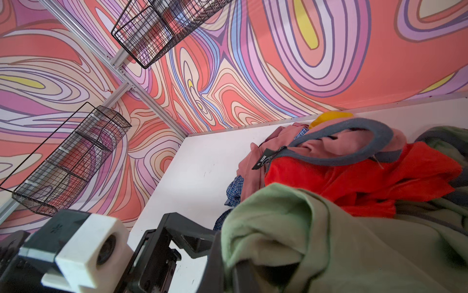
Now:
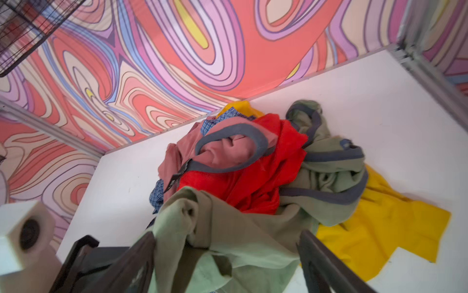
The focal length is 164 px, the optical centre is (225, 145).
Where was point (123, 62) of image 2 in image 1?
[225, 59]
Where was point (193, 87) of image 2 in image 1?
[285, 89]
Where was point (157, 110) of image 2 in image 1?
[241, 106]
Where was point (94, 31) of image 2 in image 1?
[208, 30]
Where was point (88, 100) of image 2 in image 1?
[187, 89]
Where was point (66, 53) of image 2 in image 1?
[182, 49]
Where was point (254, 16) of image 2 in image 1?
[398, 10]
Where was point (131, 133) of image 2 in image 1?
[213, 123]
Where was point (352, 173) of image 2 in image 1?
out of view
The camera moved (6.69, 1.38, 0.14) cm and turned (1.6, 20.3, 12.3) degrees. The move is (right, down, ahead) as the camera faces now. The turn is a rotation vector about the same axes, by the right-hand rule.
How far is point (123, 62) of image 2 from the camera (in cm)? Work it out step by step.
Match in image 1: (225, 59)
Lens distortion: small, but non-square pixels can throw off triangulation
Depth ≈ 48.3 cm
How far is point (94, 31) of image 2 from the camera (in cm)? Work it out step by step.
Match in image 1: (208, 30)
Lens distortion: small, but non-square pixels can throw off triangulation
Depth ≈ 42.1 cm
